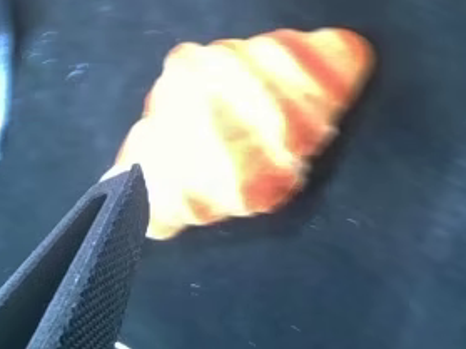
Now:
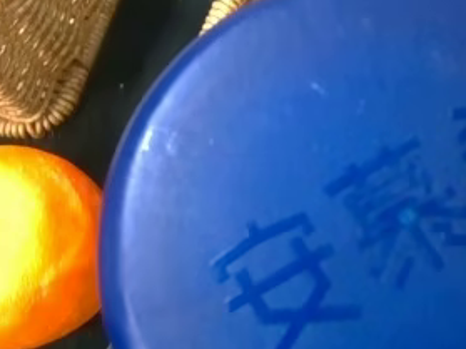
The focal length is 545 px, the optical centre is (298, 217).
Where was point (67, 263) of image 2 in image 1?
out of view
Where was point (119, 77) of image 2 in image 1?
out of view
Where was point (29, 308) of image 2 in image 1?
out of view
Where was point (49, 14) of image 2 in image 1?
out of view
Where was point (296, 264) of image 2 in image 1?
out of view
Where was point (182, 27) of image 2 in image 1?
out of view
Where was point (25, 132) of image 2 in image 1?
out of view
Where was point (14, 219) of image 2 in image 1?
out of view
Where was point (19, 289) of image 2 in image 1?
out of view
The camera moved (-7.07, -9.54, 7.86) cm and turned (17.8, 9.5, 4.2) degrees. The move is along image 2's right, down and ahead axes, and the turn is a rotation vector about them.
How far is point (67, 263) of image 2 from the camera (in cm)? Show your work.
Same point in image 1: out of view, so can't triangulate
Depth ≈ 18.1 cm
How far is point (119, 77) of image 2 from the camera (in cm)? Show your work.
Same point in image 1: out of view, so can't triangulate
Depth ≈ 24.8 cm
